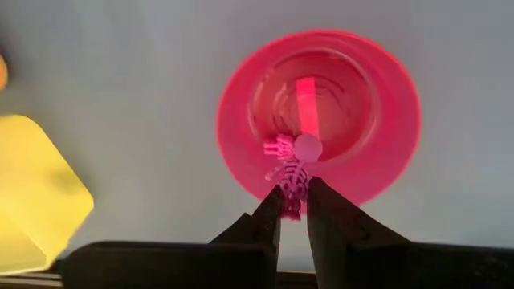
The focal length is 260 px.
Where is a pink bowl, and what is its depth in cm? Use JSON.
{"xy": [385, 152], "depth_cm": 17.3}
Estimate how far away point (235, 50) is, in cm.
18.1
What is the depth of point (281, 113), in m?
0.195
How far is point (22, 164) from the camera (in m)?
0.205
